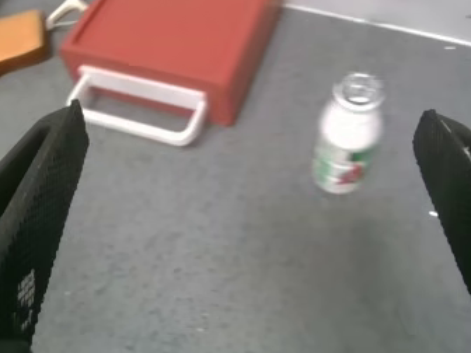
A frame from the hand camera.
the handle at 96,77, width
6.1 cm

